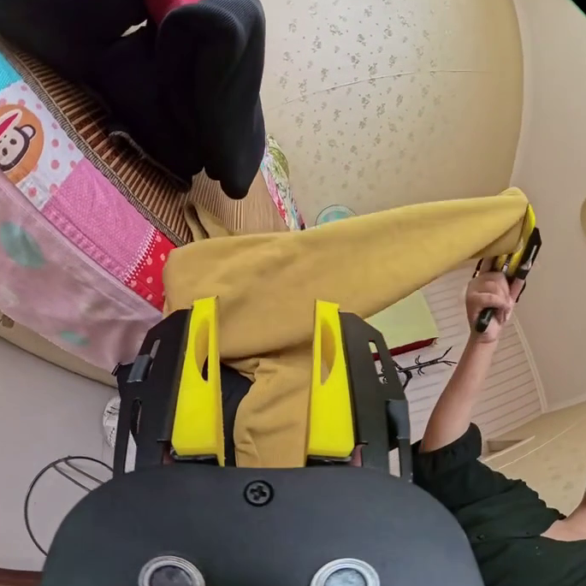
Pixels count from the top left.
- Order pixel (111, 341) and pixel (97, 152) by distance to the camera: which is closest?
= pixel (97, 152)
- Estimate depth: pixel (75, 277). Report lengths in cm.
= 19.5
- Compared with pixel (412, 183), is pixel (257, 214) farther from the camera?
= nope
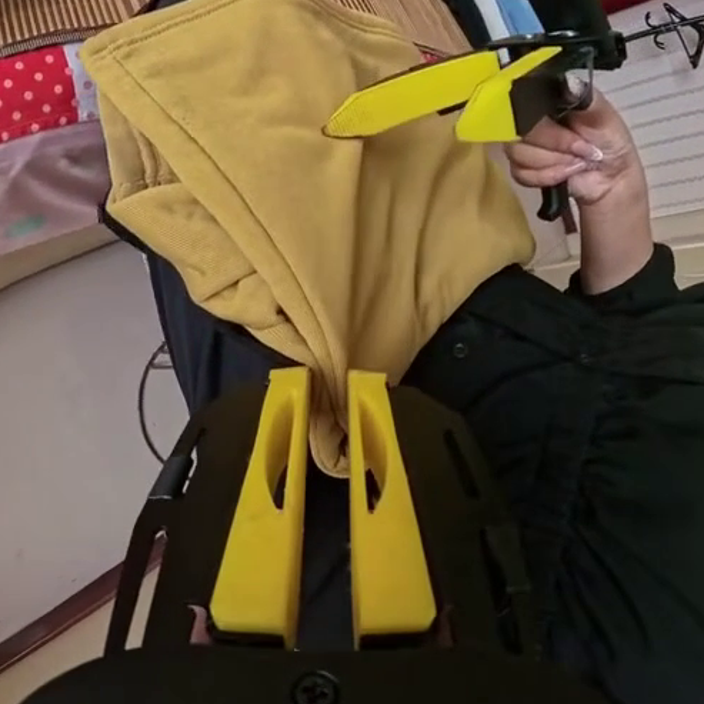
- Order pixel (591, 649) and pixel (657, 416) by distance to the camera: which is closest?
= pixel (591, 649)
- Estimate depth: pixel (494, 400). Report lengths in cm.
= 26.7
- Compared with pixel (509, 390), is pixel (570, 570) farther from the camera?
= nope
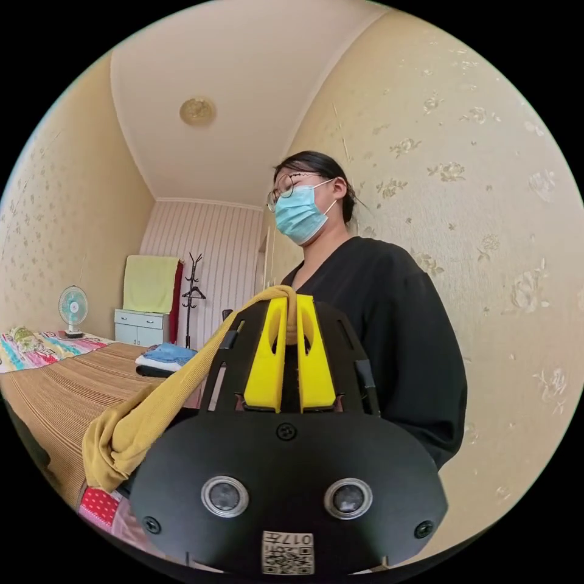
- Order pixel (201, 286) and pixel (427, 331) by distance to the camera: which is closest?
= pixel (427, 331)
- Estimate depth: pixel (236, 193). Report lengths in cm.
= 235.6
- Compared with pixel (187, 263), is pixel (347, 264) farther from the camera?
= nope
